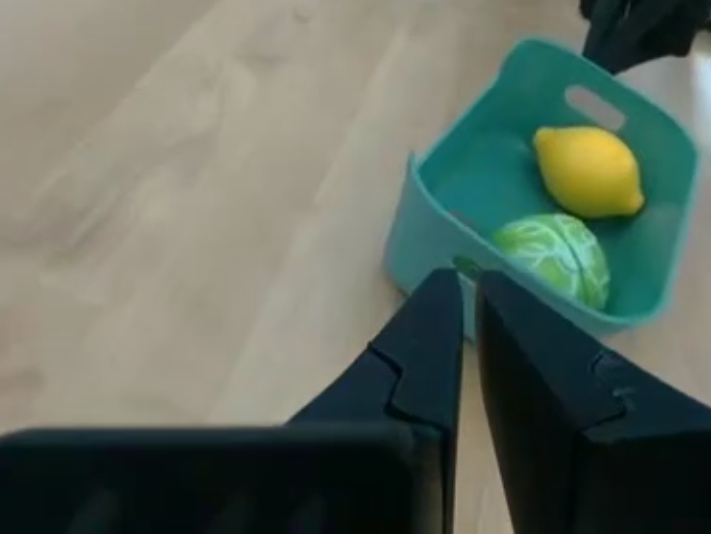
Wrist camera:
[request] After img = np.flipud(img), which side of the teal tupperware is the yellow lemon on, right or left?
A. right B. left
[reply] A
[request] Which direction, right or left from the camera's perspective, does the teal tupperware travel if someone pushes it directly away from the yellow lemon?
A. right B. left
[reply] B
